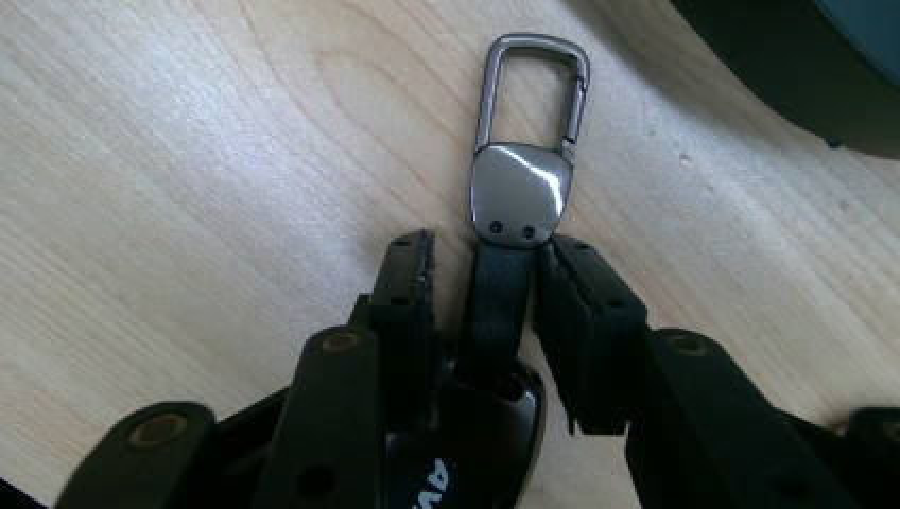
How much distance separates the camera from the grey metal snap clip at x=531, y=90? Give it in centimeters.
Around 9.8 cm.
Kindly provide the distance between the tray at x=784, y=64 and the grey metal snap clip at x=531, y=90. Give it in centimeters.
Estimated: 4.6 cm.
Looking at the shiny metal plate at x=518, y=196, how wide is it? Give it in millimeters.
Somewhere near 18 mm.
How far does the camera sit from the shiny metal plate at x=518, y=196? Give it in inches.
Somewhere near 3.3 in.
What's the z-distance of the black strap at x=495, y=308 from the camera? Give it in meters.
Close to 0.088 m.
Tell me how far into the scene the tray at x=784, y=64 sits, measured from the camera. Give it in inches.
About 3.3 in from the camera.
